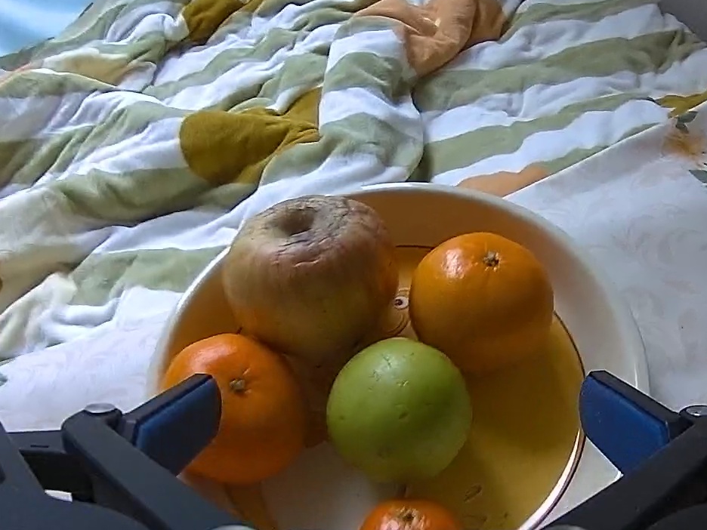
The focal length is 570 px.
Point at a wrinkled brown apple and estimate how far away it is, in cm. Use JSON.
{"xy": [309, 278], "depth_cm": 20.0}
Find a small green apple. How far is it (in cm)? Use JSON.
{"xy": [397, 420], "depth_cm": 16.4}
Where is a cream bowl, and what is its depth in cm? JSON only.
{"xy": [611, 297], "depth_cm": 21.8}
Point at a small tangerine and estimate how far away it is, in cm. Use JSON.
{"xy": [409, 520], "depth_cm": 16.4}
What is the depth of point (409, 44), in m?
0.720
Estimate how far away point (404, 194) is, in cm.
26.7
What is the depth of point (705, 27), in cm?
88.2
